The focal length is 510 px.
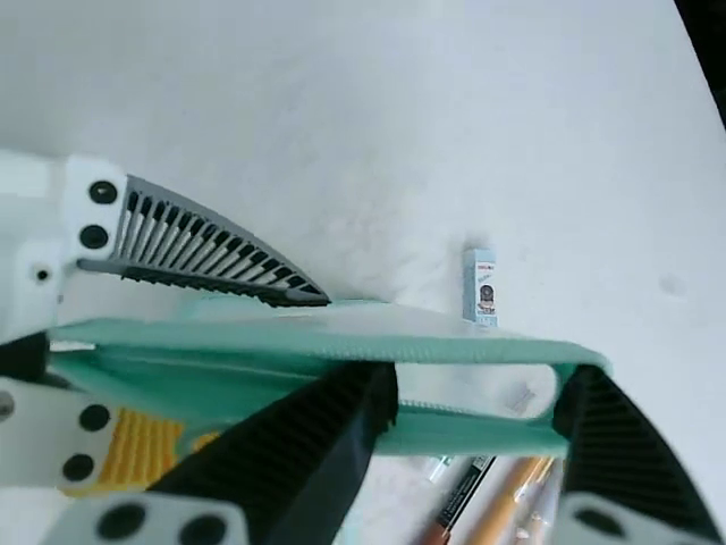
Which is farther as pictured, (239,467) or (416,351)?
(416,351)

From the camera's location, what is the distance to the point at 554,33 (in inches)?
11.82

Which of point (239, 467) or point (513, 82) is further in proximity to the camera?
point (513, 82)

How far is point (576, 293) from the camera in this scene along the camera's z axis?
1.028 ft

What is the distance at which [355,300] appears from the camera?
0.28 metres

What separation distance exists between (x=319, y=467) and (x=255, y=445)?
0.01 metres

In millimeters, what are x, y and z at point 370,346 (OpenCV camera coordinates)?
(-1, 18, 122)

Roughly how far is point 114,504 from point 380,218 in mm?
224

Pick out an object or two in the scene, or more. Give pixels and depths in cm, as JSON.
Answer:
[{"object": "small eraser", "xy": [481, 286], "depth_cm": 30.1}]

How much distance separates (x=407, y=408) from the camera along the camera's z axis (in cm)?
12.6

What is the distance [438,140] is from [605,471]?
0.760 ft

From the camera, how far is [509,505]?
312mm

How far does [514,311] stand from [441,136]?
4.37 inches

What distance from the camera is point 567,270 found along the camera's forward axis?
311 millimetres

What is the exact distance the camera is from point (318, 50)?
273mm

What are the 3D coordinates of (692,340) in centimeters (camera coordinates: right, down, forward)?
(20.5, 4.3, 33.2)

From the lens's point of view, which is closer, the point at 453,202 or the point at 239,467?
the point at 239,467

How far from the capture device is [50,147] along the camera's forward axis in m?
0.25
